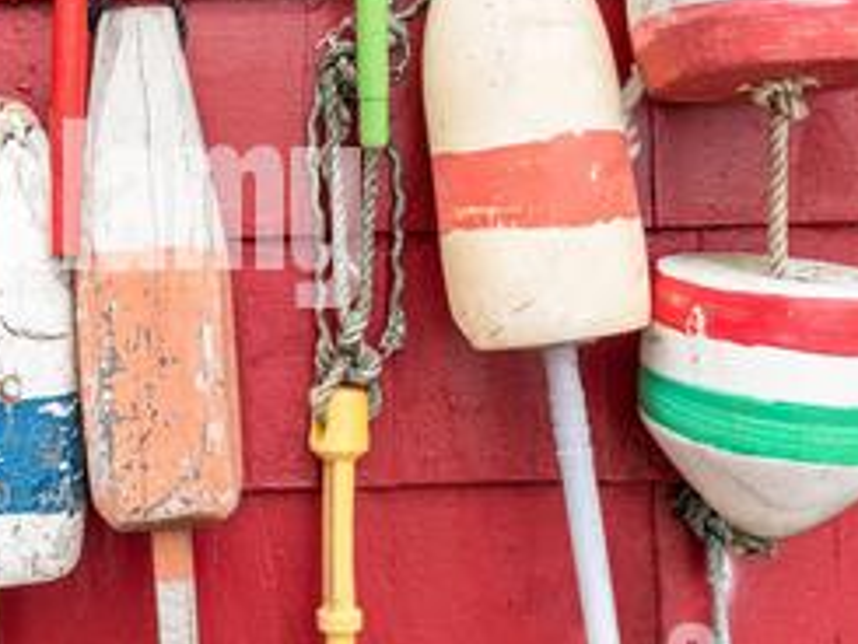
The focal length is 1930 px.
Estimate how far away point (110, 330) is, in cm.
123.6
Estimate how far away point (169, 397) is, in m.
1.234
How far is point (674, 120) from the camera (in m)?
1.304
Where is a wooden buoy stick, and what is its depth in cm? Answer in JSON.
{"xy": [590, 544], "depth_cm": 125.7}
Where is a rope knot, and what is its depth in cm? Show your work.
Pixel: (716, 526)
Endpoints: (674, 502), (768, 554)
Size in the image = √((768 − 674)² + (554 − 502)²) = 107 px
True size ≈ 7.2 cm
Depth = focal length × true size / size in the image = 1930 × 7.2 / 107 = 129.9 cm
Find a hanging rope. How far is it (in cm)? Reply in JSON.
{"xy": [334, 211], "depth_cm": 128.6}
